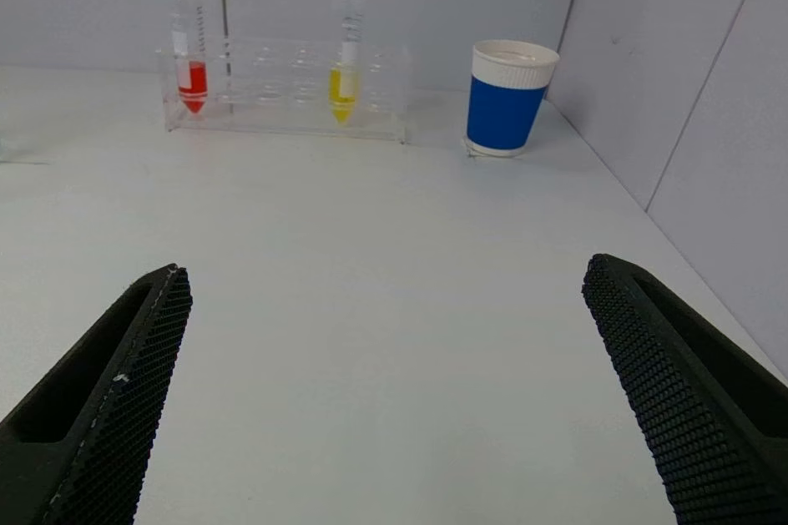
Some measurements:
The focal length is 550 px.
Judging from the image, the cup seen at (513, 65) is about 11 centimeters long.
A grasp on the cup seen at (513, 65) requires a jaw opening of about 6 centimeters.
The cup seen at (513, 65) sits 46 centimeters from the camera.
